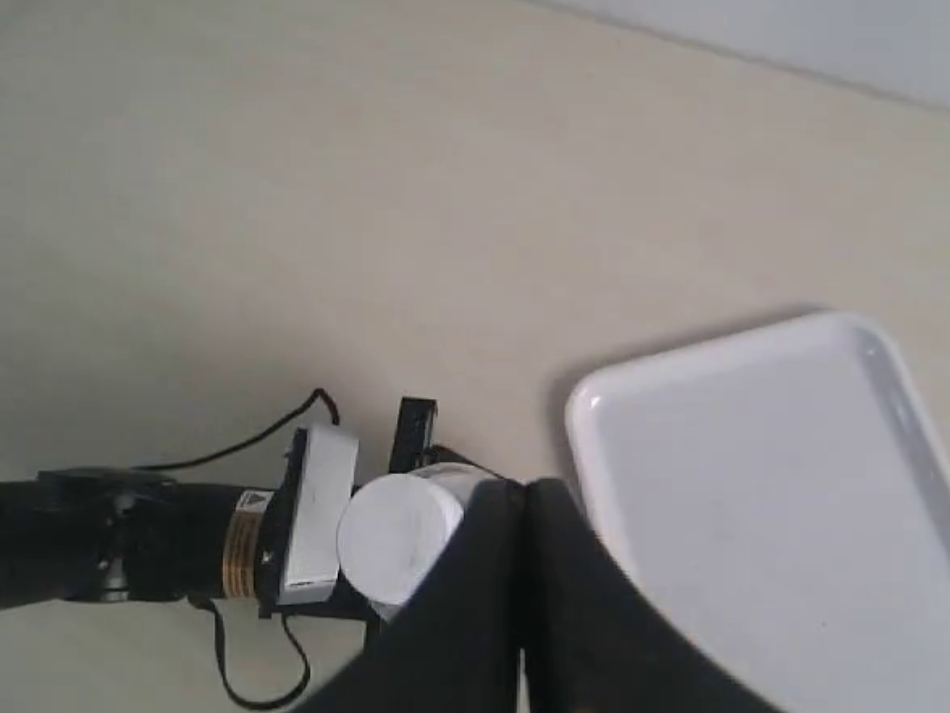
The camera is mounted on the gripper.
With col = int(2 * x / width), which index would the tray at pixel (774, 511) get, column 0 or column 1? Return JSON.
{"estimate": "column 1"}
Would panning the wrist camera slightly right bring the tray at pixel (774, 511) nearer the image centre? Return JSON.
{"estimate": "yes"}
